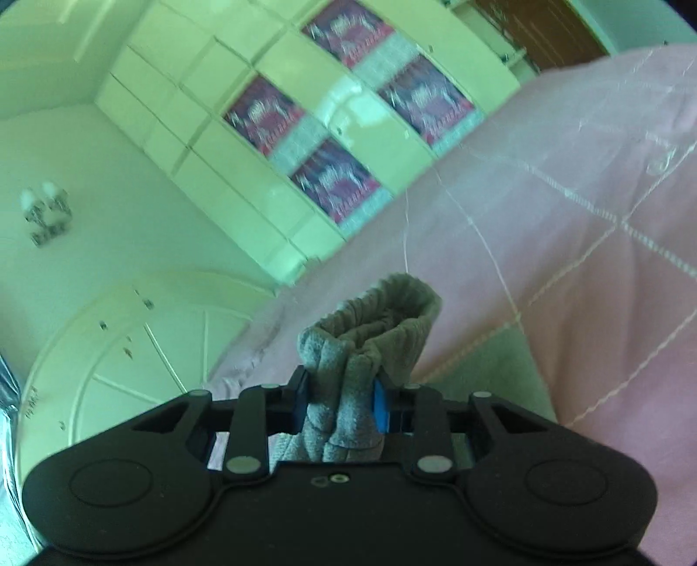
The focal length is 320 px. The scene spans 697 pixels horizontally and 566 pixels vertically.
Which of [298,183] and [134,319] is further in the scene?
[298,183]

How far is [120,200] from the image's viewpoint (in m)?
1.55

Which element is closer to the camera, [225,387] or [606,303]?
[606,303]

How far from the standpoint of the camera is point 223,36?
4.915 ft

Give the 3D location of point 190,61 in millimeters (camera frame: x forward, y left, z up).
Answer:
(1578, 1017, 1546)

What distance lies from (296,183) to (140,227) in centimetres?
100.6

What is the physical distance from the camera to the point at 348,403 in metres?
0.13

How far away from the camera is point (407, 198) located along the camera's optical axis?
1.09 meters

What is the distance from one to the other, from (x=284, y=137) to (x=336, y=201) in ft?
1.75

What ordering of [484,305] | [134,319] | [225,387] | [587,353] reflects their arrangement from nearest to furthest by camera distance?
[587,353], [484,305], [225,387], [134,319]

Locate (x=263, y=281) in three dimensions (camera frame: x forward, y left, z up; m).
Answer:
(2.215, 0.556, 0.098)

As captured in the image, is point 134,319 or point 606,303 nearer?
point 606,303

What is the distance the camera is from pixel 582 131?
378mm

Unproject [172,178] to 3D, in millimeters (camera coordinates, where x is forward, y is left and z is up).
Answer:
(2010, 1228, 839)

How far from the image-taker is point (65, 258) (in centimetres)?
108.9

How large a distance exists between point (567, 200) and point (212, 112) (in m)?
2.13

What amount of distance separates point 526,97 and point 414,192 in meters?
0.54

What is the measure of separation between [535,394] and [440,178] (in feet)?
2.85

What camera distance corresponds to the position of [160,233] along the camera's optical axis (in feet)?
5.56

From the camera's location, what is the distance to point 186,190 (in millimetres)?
2060

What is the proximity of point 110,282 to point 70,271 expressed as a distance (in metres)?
0.21

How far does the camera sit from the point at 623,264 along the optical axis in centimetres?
18.9

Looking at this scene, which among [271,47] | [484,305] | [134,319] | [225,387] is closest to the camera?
[484,305]
